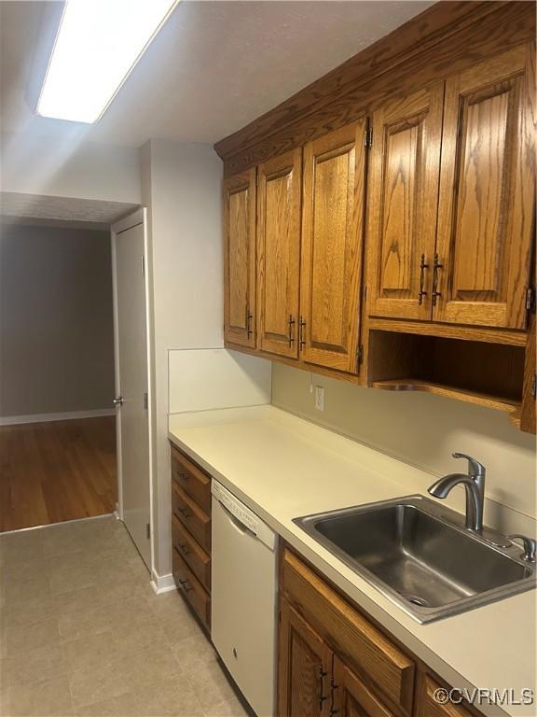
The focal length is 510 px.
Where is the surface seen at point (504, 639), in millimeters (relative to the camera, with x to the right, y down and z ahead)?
(508, 602, 1104)

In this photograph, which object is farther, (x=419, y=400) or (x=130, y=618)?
(x=130, y=618)

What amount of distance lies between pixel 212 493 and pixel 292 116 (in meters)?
1.56

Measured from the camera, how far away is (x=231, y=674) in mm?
2074

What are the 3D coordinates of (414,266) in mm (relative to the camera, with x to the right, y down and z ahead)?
(419, -264, 1474)

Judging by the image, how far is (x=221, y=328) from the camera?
9.11 ft

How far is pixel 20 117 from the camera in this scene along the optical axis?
7.38ft

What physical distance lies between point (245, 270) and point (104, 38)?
3.93 feet

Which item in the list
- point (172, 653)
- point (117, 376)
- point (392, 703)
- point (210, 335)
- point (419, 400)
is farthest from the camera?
point (117, 376)

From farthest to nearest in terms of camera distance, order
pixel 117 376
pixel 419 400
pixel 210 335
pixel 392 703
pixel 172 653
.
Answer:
pixel 117 376, pixel 210 335, pixel 172 653, pixel 419 400, pixel 392 703

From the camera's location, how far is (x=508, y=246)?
47.4 inches

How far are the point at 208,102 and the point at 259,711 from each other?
2300mm

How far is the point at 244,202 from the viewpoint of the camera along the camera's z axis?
2.45m

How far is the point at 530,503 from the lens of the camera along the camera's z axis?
4.86 feet

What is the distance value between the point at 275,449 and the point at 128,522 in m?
1.56

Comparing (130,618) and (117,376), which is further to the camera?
(117,376)

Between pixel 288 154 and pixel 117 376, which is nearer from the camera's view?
pixel 288 154

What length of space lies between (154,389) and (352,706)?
5.74 ft

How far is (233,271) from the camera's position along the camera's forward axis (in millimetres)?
2596

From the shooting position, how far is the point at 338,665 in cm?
137

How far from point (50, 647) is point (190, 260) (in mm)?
1953

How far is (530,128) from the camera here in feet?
3.75

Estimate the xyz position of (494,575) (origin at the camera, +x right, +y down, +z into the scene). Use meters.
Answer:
(0.65, 0.62, 1.47)
